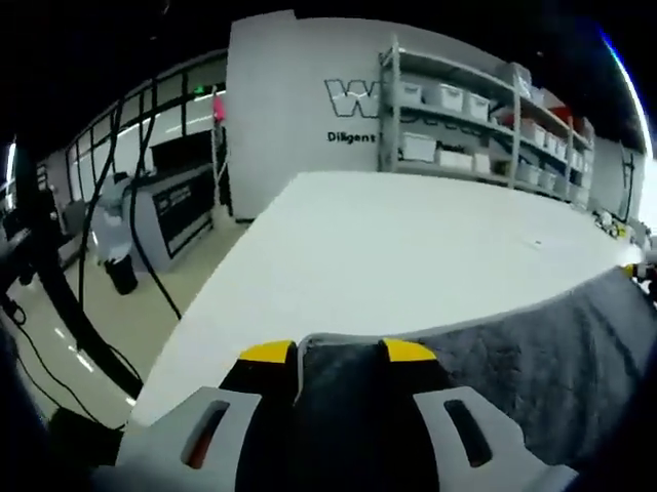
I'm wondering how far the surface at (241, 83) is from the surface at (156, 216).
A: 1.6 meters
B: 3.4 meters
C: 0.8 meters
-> A
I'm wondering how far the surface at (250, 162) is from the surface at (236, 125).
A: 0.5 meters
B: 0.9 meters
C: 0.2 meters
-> A
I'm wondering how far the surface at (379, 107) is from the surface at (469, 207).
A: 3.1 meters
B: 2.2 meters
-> B
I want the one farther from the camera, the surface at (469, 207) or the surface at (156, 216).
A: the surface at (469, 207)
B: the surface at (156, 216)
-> B
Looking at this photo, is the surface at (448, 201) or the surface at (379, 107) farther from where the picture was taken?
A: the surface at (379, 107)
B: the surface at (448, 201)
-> A
